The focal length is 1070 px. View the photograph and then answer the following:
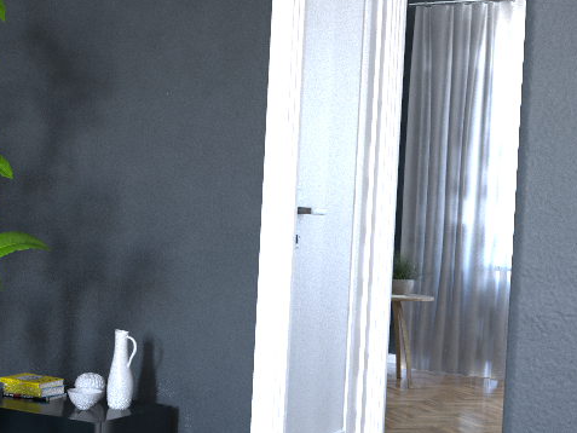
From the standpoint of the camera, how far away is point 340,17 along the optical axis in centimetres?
413

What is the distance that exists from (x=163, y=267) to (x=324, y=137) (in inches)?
30.7

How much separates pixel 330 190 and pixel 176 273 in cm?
70

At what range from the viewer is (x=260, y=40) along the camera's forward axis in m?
3.72

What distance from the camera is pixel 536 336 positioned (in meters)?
2.13

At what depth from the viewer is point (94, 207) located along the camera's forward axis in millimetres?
4004

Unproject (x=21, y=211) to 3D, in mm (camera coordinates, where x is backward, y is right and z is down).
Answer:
(-4162, -1050, -22)

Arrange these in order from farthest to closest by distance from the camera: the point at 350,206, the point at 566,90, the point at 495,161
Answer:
the point at 495,161, the point at 350,206, the point at 566,90

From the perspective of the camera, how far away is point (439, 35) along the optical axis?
820 centimetres

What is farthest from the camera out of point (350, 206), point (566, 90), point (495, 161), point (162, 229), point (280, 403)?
point (495, 161)

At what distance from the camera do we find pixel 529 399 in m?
2.14

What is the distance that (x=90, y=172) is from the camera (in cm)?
402

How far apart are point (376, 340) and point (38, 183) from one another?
1524mm

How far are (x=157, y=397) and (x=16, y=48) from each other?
149cm

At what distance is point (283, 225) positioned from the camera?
3.63 m

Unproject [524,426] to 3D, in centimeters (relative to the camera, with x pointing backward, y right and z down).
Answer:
(-214, 46, 41)

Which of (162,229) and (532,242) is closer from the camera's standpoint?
(532,242)

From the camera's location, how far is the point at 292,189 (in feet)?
11.9

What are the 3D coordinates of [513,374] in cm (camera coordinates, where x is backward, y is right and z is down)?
(-215, 45, 31)

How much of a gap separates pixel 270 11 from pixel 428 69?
4739 millimetres

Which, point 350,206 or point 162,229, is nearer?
point 162,229

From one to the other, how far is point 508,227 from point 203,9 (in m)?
4.59

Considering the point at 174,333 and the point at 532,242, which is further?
the point at 174,333
